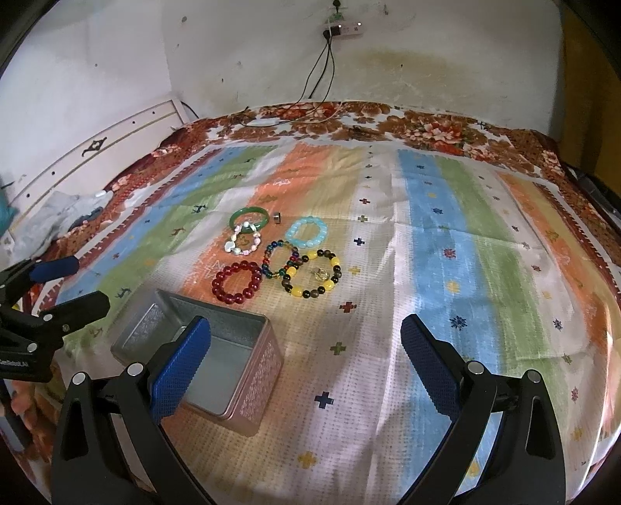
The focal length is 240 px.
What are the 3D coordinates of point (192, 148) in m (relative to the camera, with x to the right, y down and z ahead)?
(-0.476, -0.429, 0.820)

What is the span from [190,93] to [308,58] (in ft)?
2.307

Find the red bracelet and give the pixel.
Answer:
(236, 282)

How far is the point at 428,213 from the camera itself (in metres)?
0.390

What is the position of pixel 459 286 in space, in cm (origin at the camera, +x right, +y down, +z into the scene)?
(20.2, 4.3, 27.4)

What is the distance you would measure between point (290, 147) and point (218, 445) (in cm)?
73.5

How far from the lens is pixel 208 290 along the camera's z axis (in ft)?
0.998

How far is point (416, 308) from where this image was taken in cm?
25.7

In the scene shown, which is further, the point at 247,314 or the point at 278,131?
the point at 278,131

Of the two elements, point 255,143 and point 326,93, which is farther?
point 326,93

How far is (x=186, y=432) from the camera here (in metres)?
0.156

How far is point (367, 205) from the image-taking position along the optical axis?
0.420 meters

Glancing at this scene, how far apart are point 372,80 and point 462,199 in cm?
75.1

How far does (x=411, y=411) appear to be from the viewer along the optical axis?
0.169 m

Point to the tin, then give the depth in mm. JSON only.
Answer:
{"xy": [228, 370], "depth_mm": 213}

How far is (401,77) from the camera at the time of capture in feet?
2.497

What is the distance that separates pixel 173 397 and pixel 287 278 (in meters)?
0.242

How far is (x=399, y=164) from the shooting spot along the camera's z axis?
0.564 m

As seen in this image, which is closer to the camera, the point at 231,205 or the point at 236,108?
the point at 231,205
